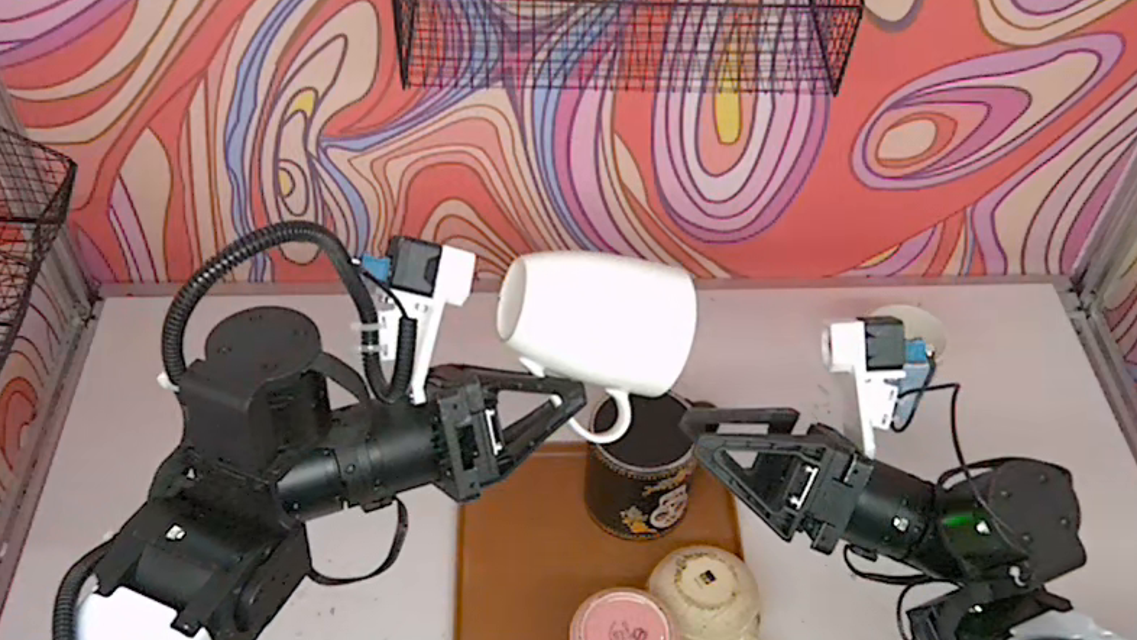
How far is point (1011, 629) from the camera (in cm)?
63.5
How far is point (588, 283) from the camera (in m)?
0.627
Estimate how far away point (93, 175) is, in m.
1.147
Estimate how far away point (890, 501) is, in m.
0.665
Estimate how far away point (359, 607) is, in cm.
97.3
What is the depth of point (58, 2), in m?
0.991
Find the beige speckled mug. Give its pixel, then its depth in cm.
(712, 595), 88.2 cm
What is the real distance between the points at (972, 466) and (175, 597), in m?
0.461
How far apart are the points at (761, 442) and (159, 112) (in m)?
0.758
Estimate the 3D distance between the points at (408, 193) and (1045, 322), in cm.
74.6
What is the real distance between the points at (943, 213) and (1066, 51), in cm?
21.8
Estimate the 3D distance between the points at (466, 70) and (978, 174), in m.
0.568
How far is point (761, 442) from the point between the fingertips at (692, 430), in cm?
5.8
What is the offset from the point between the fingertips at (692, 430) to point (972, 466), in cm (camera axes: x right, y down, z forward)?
16.5, 2.0, -4.1
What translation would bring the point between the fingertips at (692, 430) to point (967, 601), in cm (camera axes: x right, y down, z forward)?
16.3, 10.3, -3.6
